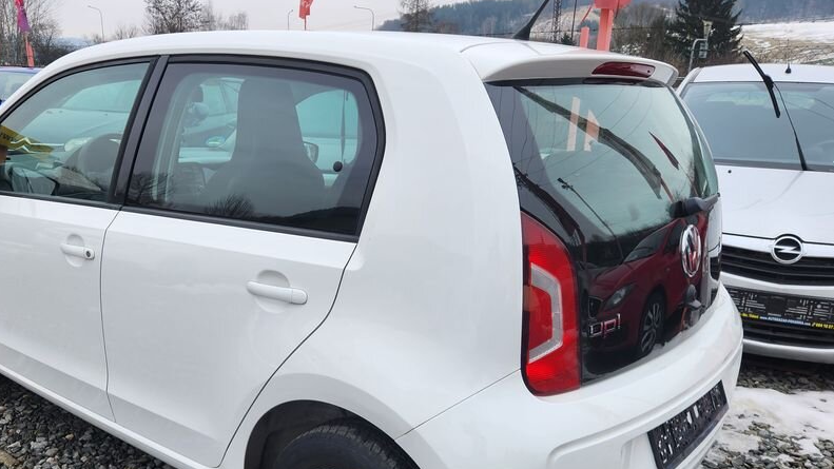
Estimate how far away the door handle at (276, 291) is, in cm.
154.3
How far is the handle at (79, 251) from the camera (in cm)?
205.0
